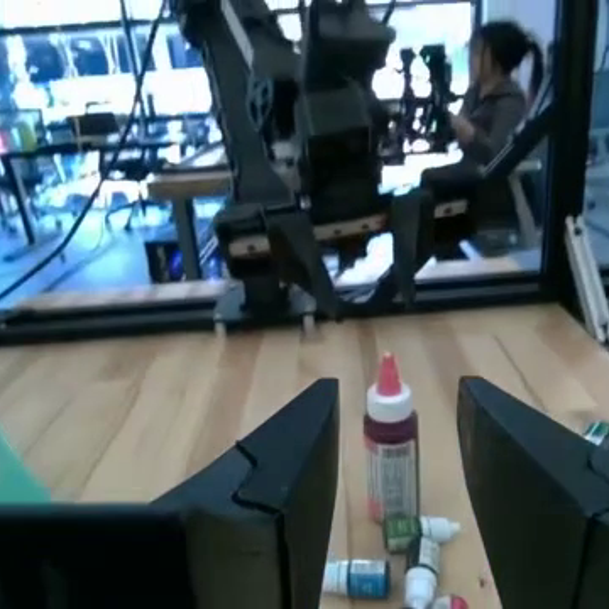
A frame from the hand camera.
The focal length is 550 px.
Forward distance along the approach axis, fingertips to the seemingly dark-red white-capped dropper bottle? Measure in inches.
Answer: 7.4 inches
My hand camera: how far up or down to the seemingly dark-red white-capped dropper bottle from my aim? Measure in inches.
Answer: down 4.9 inches
